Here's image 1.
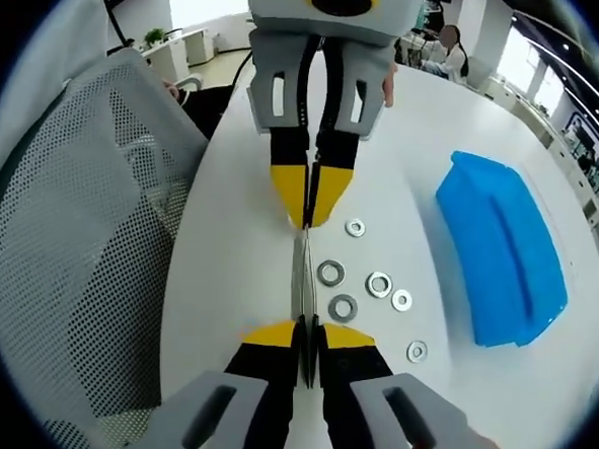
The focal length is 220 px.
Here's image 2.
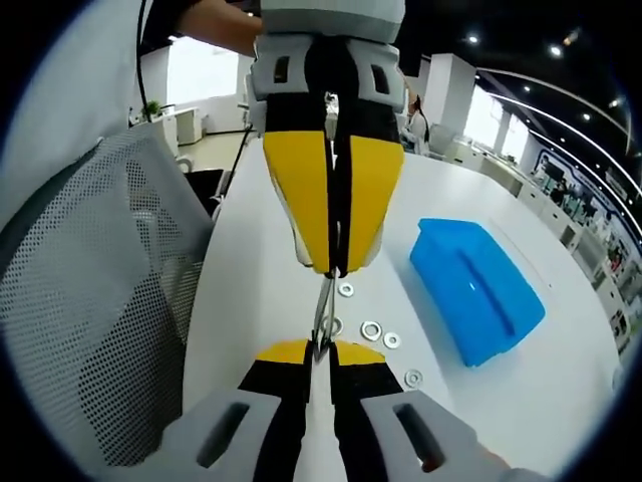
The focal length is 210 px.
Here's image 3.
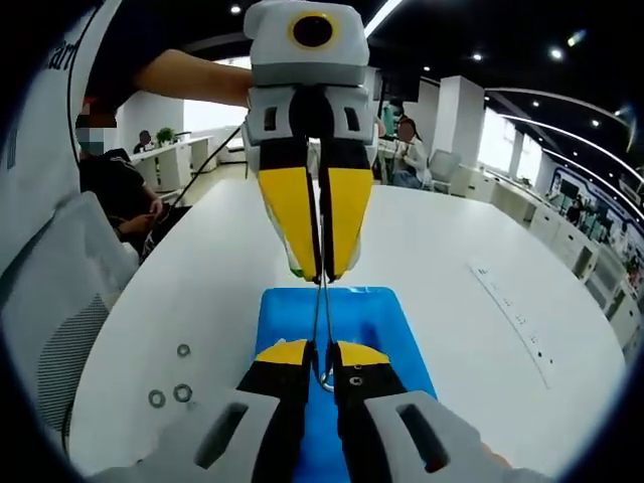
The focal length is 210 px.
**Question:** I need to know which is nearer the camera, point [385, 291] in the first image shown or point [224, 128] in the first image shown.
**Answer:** point [385, 291] in the first image shown

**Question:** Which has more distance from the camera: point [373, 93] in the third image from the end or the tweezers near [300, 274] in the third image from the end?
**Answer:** the tweezers near [300, 274] in the third image from the end

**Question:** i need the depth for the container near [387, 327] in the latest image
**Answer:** 18.5 centimetres

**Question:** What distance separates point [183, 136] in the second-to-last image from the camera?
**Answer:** 288.0 centimetres

